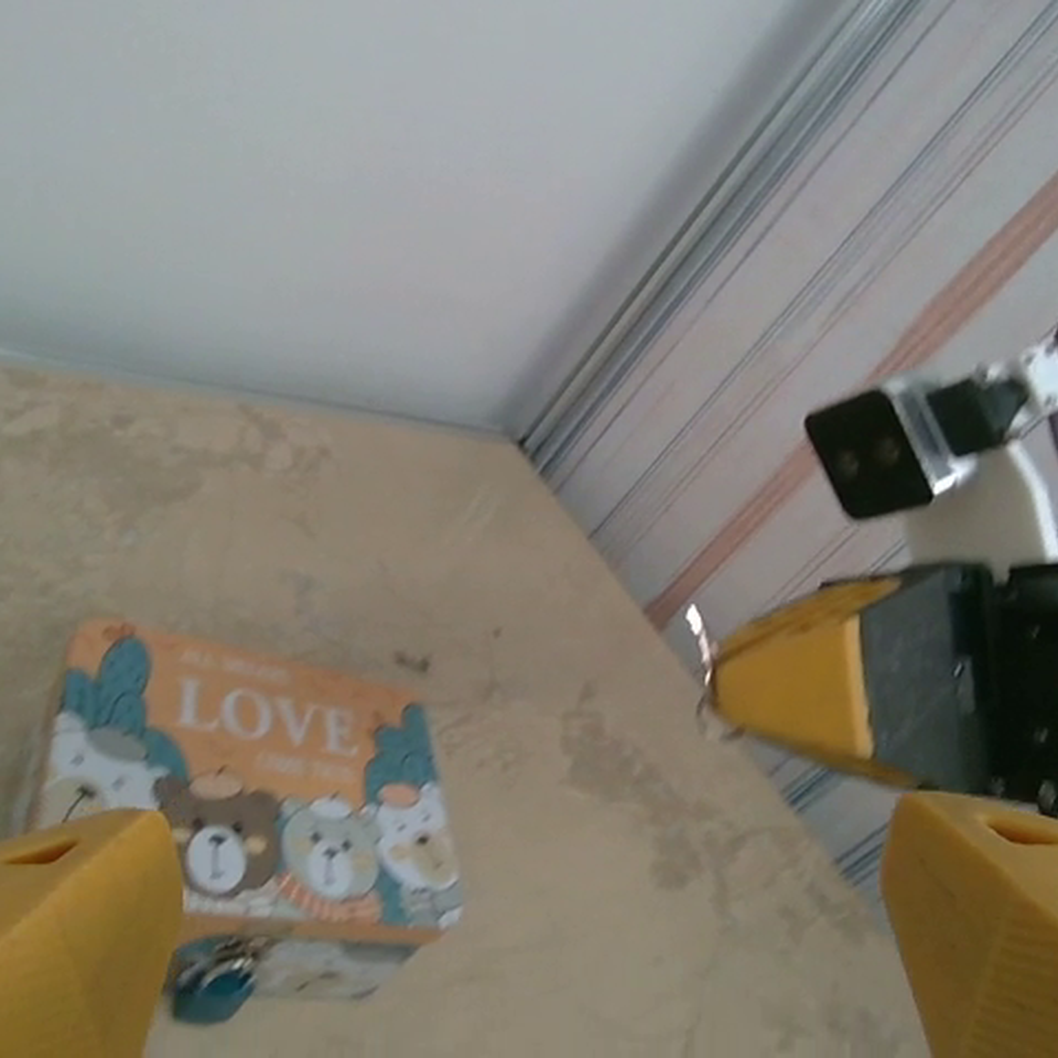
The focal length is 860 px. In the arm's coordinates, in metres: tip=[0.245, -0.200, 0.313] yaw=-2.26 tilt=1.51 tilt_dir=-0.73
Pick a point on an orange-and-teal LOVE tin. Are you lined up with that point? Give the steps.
Orange-and-teal LOVE tin: at (250, 781)
Going straight down, the gripper lands: below the image
Gap right in the image ≈ 0.014 m
Gap up in the image ≈ 0.189 m
Image right, in the arm's axes = (cos(yaw), sin(yaw)) = (cos(-2.26), sin(-2.26)) = (-0.636, -0.772)
Image up, in the arm's axes = (-sin(yaw), cos(yaw)) = (0.772, -0.636)
Move = gap right · image right + gap up · image up = 0.014 · (-0.636, -0.772) + 0.189 · (0.772, -0.636) = (0.137, -0.131) m
Goal = tip + move = (0.245, -0.200) + (0.137, -0.131) = (0.382, -0.331) m
Length of the move = √(0.137² + (-0.131)²) = 0.190 m
Lined up (within 0.02 m)? 0.190 ≥ 0.02, so no
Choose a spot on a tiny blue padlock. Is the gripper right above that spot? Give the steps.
Tiny blue padlock: at (219, 975)
Going straight down, the gripper lands: below the image
Gap right in the image ≈ 0.036 m
Gap up in the image ≈ 0.132 m
Image right, in the arm's axes = (cos(yaw), sin(yaw)) = (cos(-2.26), sin(-2.26)) = (-0.636, -0.772)
Image up, in the arm's axes = (-sin(yaw), cos(yaw)) = (0.772, -0.636)
Move = gap right · image right + gap up · image up = 0.036 · (-0.636, -0.772) + 0.132 · (0.772, -0.636) = (0.079, -0.112) m
Goal = tip + move = (0.245, -0.200) + (0.079, -0.112) = (0.324, -0.312) m
Length of the move = √(0.079² + (-0.112)²) = 0.137 m
Lined up (within 0.02 m)? 0.137 ≥ 0.02, so no
